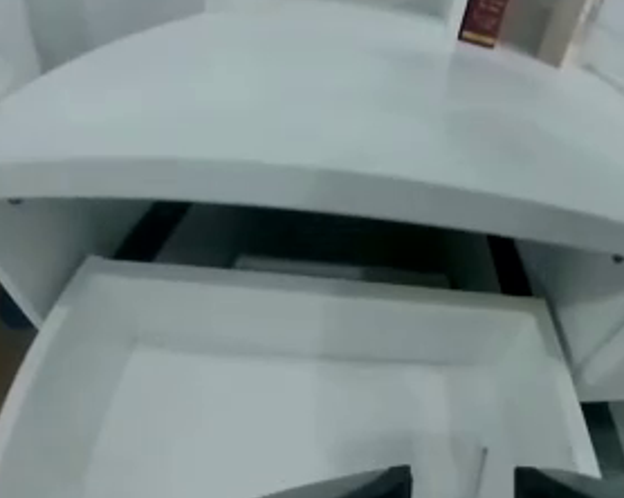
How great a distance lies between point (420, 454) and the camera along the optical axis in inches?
7.56

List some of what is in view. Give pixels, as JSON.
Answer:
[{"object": "drawer", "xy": [50, 382]}]

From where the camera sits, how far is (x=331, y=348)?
0.819 ft

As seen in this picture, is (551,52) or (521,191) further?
(551,52)

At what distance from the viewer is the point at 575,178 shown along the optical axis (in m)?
0.106

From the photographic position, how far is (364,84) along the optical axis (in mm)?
173

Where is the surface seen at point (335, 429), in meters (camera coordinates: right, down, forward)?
(0.009, 0.122, 0.217)

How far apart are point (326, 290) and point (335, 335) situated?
0.132 feet

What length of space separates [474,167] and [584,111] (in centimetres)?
19.9

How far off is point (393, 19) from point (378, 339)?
41.1cm

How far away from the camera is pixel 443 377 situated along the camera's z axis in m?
0.230

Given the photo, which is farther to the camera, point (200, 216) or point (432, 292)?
point (200, 216)

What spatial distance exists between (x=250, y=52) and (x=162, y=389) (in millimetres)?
238

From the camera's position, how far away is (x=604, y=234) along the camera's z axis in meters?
0.087

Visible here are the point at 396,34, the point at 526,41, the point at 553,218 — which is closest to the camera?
the point at 553,218

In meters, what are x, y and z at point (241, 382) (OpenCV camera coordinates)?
(-0.056, 0.096, 0.255)

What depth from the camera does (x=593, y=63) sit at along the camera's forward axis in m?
0.471

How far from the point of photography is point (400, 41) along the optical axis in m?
0.299
